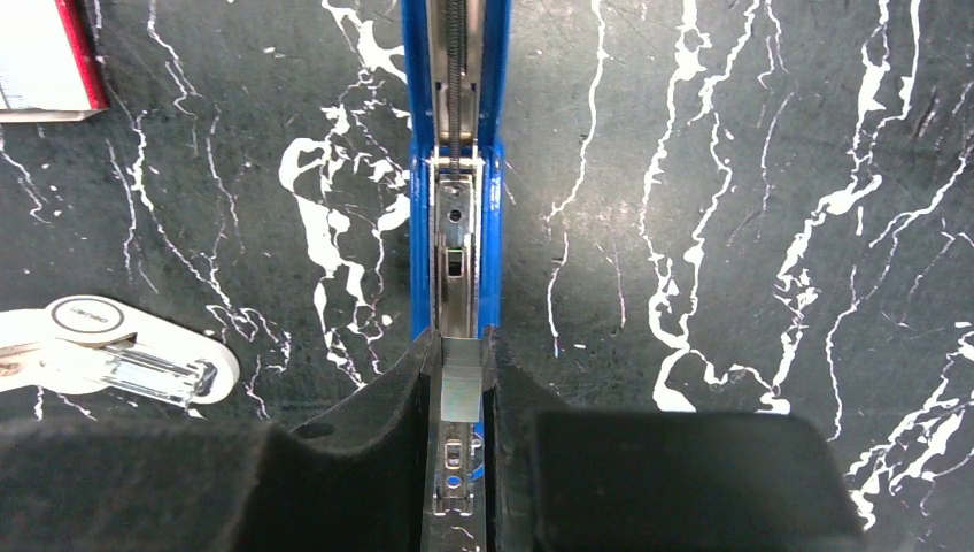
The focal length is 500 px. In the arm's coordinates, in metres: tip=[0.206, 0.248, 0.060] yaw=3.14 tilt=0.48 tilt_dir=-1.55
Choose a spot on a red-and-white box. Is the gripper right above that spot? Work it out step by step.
Red-and-white box: at (52, 91)
Going straight down, the gripper lands at: (462, 334)
Offset right in the image ≈ -0.121 m
Offset up in the image ≈ 0.070 m
Image right, in the arm's axes = (cos(yaw), sin(yaw)) = (cos(3.14), sin(3.14)) = (-1.000, 0.002)
Image up, in the arm's axes = (-sin(yaw), cos(yaw)) = (-0.002, -1.000)
Move = offset right × image right + offset up × image up = -0.121 × (-1.000, 0.002) + 0.070 × (-0.002, -1.000) = (0.121, -0.070) m
Target = tip + move = (0.206, 0.248) + (0.121, -0.070) = (0.327, 0.178) m
Distance to move = √(0.121² + (-0.070)²) = 0.140 m
Lined up (within 0.02 m)? 0.140 ≥ 0.02, so no
